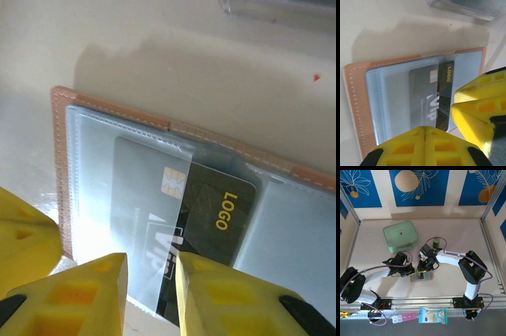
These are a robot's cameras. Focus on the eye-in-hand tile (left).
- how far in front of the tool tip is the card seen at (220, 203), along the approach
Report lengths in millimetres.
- 9 millimetres
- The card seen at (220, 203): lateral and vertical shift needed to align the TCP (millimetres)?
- 23 millimetres to the right and 20 millimetres up
